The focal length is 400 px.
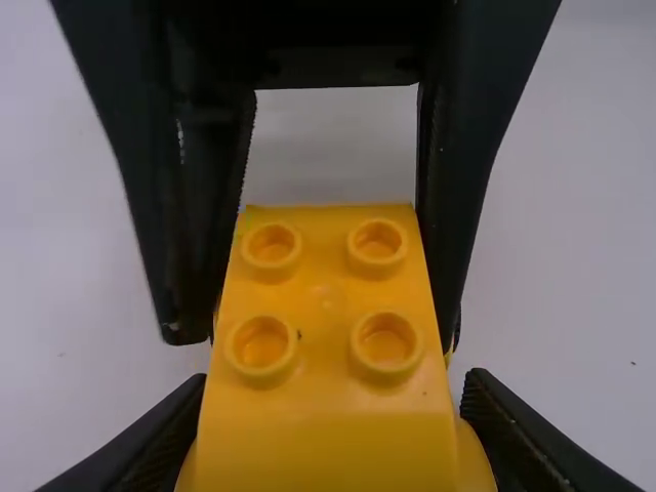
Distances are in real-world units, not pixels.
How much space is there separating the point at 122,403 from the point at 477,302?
106mm

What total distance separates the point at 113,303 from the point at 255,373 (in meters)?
0.095

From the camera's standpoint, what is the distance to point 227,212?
0.302 ft

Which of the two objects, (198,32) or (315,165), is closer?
(198,32)

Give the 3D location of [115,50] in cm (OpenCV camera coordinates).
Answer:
(-3.5, -3.2, 6.3)

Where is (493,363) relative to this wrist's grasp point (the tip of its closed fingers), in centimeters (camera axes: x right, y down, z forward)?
(4.4, -0.2, 1.8)

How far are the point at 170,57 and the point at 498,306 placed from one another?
4.28 inches

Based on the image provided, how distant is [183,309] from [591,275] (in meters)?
0.125

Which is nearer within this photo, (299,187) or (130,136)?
(130,136)

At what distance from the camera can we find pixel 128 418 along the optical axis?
10.5 cm

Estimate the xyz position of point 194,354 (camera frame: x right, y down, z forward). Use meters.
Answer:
(-0.041, 0.030, 0.115)

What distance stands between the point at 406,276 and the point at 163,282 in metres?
0.045

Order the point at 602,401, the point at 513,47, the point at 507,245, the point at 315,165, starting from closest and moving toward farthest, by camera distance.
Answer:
the point at 513,47 → the point at 602,401 → the point at 507,245 → the point at 315,165

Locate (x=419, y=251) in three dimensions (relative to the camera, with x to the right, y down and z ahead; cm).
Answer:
(1.4, 0.0, 6.9)

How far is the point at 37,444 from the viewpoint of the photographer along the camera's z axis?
0.332 feet

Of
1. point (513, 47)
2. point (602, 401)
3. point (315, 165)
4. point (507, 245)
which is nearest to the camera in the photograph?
point (513, 47)

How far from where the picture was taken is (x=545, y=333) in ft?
0.387

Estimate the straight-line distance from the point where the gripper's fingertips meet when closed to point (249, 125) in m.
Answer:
0.074

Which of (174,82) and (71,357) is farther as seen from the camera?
(71,357)

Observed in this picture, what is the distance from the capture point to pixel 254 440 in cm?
5.1

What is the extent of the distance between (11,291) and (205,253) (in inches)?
3.72

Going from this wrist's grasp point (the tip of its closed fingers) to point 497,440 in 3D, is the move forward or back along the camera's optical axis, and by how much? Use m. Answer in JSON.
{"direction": "back", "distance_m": 0.023}

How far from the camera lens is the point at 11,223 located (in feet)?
0.483

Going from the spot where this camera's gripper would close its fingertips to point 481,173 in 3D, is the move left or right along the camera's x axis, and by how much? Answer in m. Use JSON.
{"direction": "right", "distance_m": 0.023}

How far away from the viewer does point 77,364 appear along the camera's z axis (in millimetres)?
114

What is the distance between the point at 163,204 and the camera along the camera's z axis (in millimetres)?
71

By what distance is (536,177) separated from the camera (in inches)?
6.25
